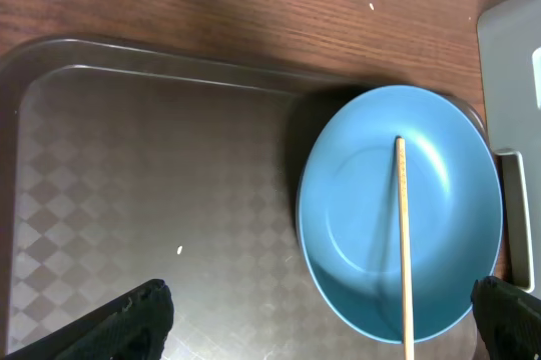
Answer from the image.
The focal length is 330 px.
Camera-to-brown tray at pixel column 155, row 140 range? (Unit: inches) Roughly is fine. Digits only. 9
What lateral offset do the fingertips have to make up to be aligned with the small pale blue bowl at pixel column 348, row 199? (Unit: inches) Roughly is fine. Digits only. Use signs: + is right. 1
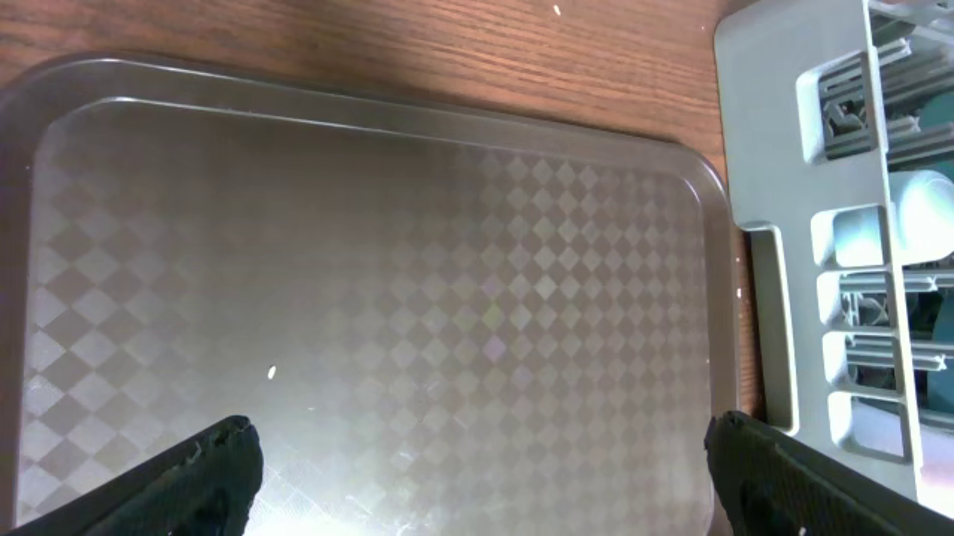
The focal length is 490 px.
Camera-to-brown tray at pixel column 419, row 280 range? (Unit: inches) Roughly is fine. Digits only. 10
